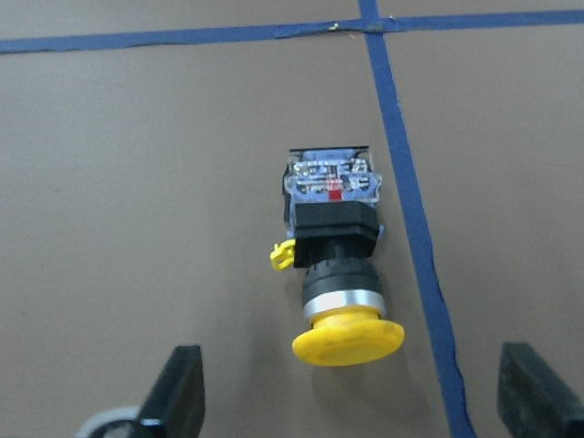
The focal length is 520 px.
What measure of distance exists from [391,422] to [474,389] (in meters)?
0.03

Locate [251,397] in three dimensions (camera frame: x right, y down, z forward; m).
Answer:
(-0.014, 0.062, 0.180)

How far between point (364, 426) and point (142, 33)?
0.712ft

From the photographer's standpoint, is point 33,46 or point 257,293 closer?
point 257,293

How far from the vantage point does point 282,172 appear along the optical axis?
0.23 metres

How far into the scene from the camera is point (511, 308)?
0.20 meters

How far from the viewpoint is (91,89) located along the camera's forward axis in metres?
0.25

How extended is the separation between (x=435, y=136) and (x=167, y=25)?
0.15 meters

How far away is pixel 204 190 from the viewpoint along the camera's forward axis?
0.731 ft

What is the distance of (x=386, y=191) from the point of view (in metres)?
0.23

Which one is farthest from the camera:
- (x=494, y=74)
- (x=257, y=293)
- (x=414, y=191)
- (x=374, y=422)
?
(x=494, y=74)

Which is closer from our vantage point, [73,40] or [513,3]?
[73,40]

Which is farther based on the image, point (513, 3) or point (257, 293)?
point (513, 3)

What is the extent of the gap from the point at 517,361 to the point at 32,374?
6.19 inches

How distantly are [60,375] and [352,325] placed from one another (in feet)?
0.34

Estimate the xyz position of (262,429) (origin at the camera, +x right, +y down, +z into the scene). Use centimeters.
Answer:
(-1.0, 7.2, 17.5)

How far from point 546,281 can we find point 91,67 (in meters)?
0.23

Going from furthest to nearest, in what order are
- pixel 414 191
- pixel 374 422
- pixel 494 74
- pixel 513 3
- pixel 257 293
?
pixel 513 3 → pixel 494 74 → pixel 414 191 → pixel 257 293 → pixel 374 422

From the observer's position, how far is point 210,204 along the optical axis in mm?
219

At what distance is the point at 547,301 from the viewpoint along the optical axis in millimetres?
207

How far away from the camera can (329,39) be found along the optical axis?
0.917 feet

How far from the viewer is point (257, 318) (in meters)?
0.20

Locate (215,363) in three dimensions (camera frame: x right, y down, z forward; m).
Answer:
(-0.028, 0.052, 0.185)
